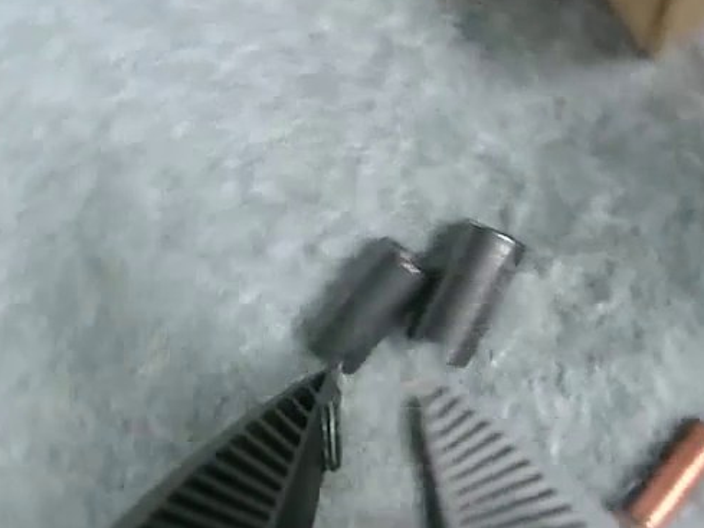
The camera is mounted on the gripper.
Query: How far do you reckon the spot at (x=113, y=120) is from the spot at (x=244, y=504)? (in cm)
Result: Just about 15.9 cm.
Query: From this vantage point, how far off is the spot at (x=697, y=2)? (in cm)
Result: Approximately 13.4 cm.
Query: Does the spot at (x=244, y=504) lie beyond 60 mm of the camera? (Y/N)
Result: Y
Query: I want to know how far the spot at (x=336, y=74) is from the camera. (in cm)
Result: Its depth is about 18.7 cm.
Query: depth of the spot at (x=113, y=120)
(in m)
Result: The spot at (x=113, y=120) sits about 0.216 m away.
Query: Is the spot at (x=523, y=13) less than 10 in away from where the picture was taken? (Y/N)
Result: Y
